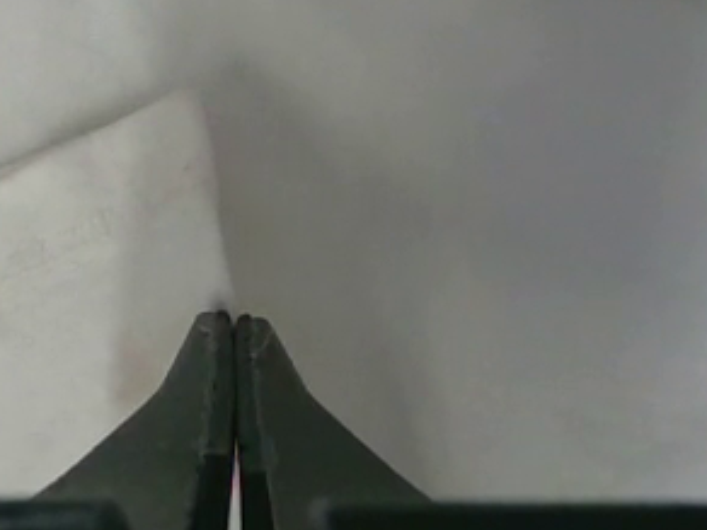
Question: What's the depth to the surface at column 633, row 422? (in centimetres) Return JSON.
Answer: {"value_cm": 18.6}

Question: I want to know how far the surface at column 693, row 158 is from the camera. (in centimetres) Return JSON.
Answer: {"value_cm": 17.0}

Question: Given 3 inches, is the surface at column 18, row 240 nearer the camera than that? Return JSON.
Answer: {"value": false}

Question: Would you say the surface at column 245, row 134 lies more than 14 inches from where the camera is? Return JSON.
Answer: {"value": false}

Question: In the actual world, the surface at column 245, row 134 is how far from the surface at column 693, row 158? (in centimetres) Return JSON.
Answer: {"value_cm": 7.8}

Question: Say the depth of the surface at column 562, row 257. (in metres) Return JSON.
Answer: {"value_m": 0.176}

